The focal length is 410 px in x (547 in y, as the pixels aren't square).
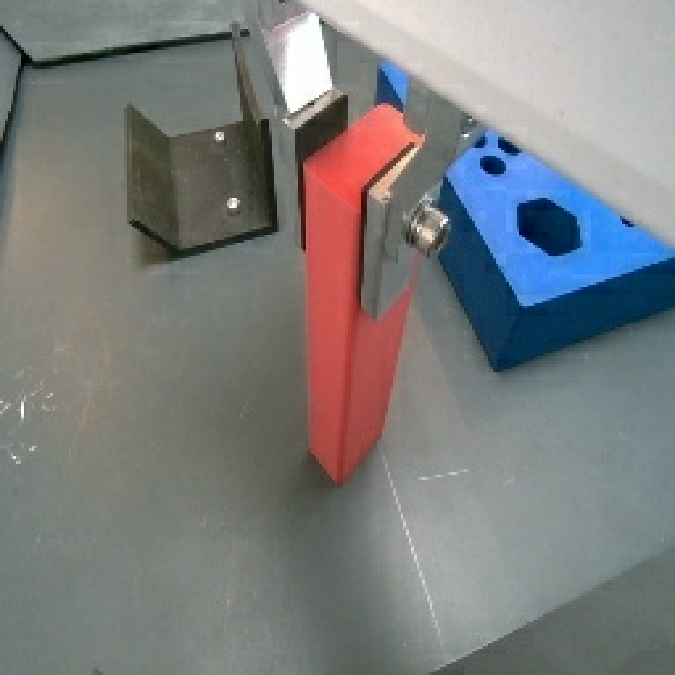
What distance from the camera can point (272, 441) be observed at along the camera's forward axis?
0.814ft

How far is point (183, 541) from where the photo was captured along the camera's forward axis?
0.723ft

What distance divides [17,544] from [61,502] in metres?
0.024

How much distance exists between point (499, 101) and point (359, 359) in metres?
0.115

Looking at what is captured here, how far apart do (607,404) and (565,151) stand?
0.247 m

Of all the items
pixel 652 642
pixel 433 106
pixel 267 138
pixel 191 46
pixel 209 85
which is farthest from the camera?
pixel 191 46

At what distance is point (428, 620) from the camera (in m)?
0.204

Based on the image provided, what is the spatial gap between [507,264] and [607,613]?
14.5cm

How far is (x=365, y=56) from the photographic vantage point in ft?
1.551

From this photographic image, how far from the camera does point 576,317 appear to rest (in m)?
0.260

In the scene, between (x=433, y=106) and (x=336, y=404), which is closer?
(x=433, y=106)

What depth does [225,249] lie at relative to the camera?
0.324 m

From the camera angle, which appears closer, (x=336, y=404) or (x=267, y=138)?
(x=336, y=404)

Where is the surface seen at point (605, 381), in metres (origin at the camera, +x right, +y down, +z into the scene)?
(0.183, 0.022, 0.270)

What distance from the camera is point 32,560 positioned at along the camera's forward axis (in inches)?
8.47

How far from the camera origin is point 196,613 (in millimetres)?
204

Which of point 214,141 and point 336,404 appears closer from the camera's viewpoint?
point 336,404

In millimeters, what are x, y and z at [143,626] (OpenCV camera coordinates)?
(-92, 107, 202)

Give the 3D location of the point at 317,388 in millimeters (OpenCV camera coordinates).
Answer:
(-6, 19, 203)

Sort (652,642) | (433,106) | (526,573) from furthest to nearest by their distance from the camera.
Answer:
(526,573), (652,642), (433,106)

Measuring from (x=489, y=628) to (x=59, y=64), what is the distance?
571 millimetres

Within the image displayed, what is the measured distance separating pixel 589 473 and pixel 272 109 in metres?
0.363

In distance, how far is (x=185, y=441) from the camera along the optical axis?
24.7 cm
